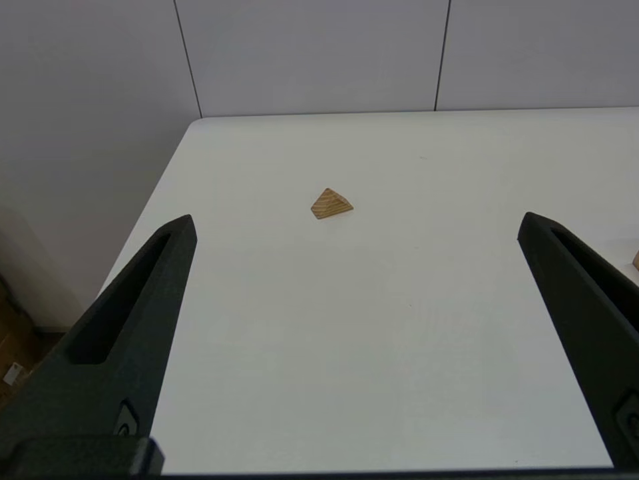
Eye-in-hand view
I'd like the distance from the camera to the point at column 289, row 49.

I'd estimate 0.662 metres.

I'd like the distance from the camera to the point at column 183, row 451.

I'd estimate 0.313 metres.

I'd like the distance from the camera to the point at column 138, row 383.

I'd estimate 0.077 metres.

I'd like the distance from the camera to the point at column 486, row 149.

I'd estimate 0.627 metres.

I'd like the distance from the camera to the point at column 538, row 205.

I'd estimate 0.522 metres.

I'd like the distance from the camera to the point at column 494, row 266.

I'd estimate 0.444 metres.

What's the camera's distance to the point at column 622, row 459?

Somewhere near 0.076 metres.

